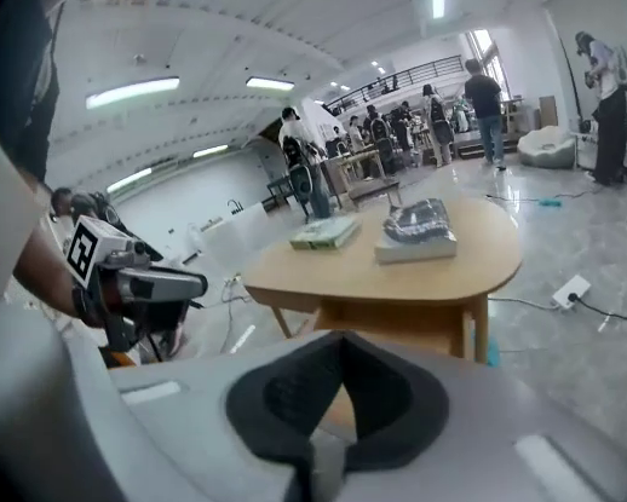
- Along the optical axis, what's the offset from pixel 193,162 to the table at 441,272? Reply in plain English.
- Around -4.74 m, I think.
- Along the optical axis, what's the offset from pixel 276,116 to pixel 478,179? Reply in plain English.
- Around -2.94 m, I think.
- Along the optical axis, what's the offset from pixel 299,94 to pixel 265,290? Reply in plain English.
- Around -3.35 m, I think.
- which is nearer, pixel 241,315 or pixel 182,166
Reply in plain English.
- Pixel 241,315.
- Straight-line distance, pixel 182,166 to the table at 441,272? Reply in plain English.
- 6.77 m
